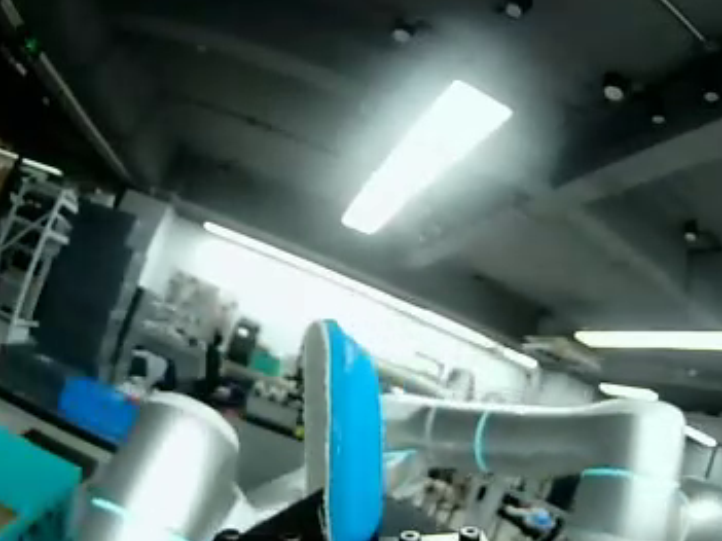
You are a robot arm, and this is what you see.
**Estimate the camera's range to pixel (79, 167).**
162.9 in.

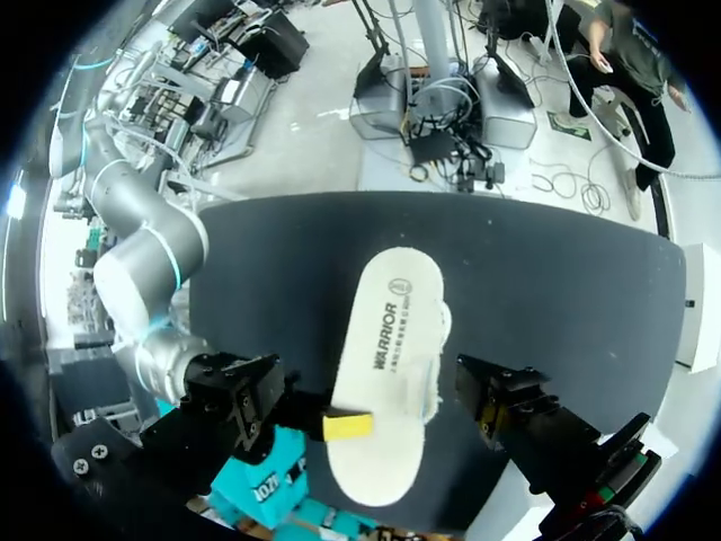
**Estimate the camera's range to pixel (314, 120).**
50.1 in.

